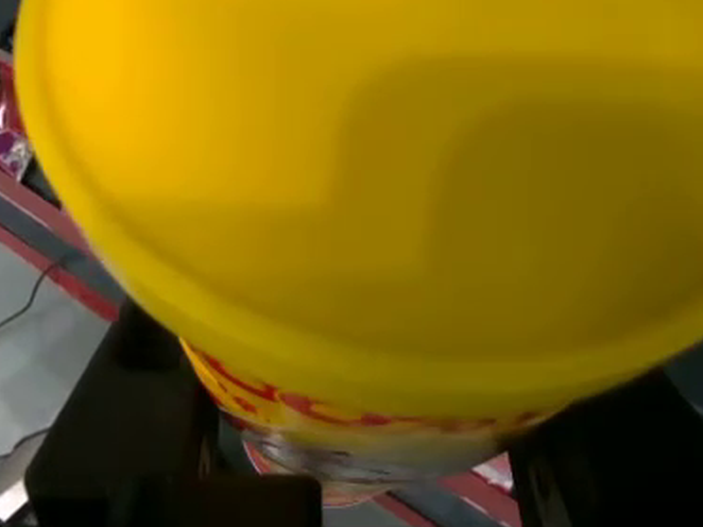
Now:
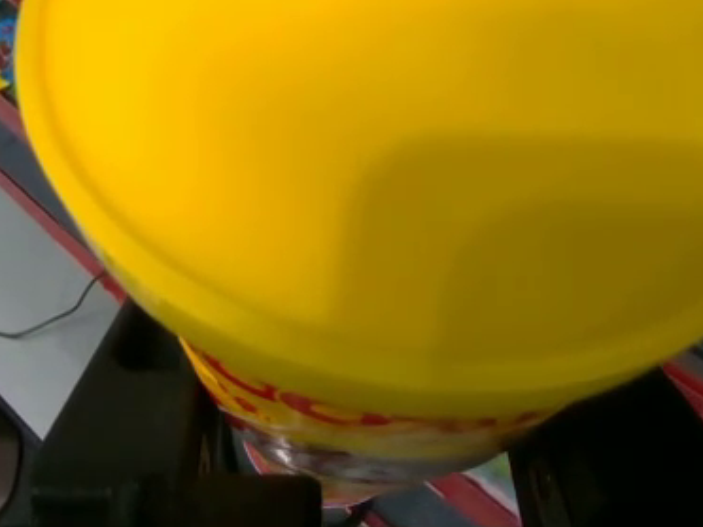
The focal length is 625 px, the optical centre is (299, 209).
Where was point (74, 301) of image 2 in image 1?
[26, 298]
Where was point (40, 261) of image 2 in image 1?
out of view
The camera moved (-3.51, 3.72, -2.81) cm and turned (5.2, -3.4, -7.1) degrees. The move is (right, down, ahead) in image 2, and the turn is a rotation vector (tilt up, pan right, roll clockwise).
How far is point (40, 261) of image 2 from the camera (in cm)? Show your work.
Match in image 1: out of view, so can't triangulate
Depth by eye ≈ 130.8 cm
